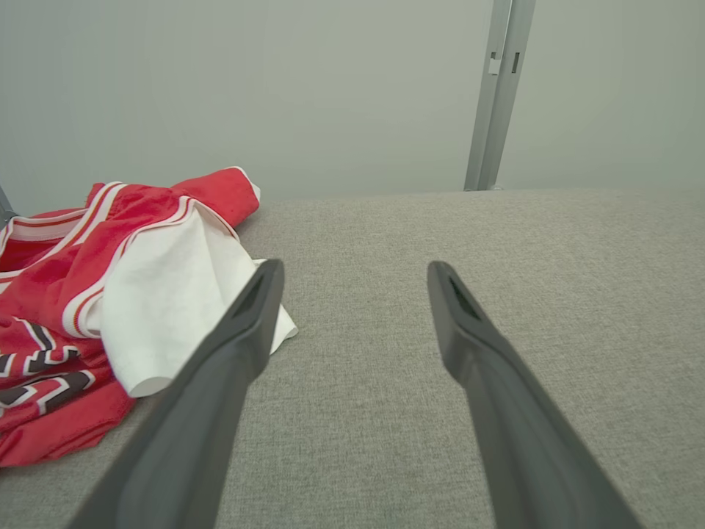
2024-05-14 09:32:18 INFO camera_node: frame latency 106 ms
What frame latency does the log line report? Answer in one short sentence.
The reported frame latency is 106 ms.
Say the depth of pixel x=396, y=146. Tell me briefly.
Somewhere near 712 millimetres.
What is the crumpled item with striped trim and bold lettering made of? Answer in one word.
Fabric
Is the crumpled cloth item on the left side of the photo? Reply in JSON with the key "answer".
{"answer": "yes"}
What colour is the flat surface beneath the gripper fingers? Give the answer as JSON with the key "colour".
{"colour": "grey"}
